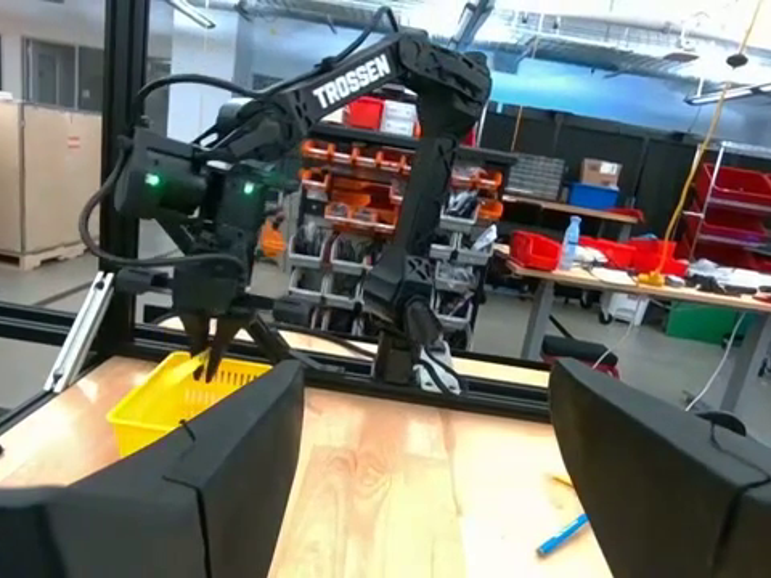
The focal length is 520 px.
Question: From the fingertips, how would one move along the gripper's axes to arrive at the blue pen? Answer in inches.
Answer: Right: 5.6 inches / down: 11.5 inches / forward: 9.3 inches.

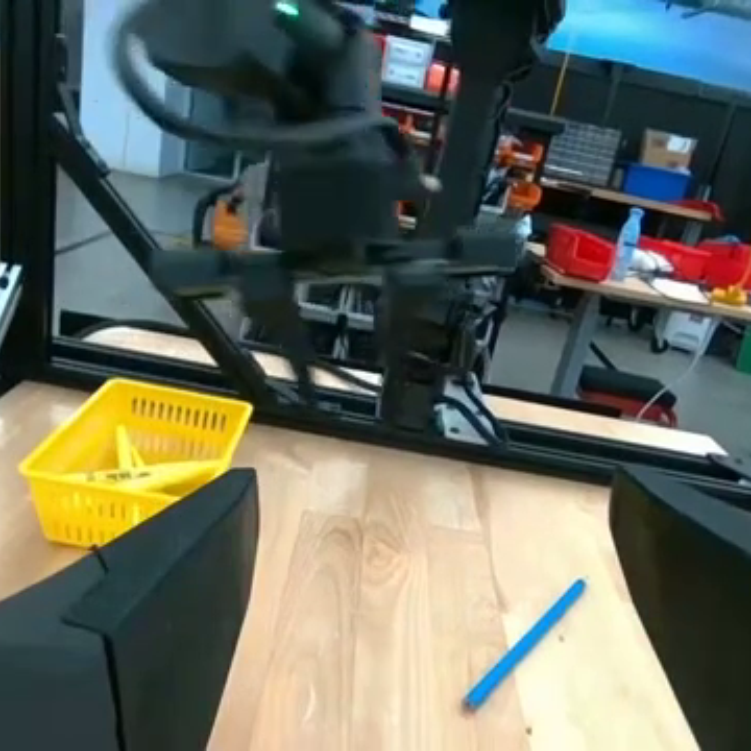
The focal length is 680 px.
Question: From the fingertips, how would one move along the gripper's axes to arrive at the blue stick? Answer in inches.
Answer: Right: 2.2 inches / down: 9.2 inches / forward: 7.6 inches.

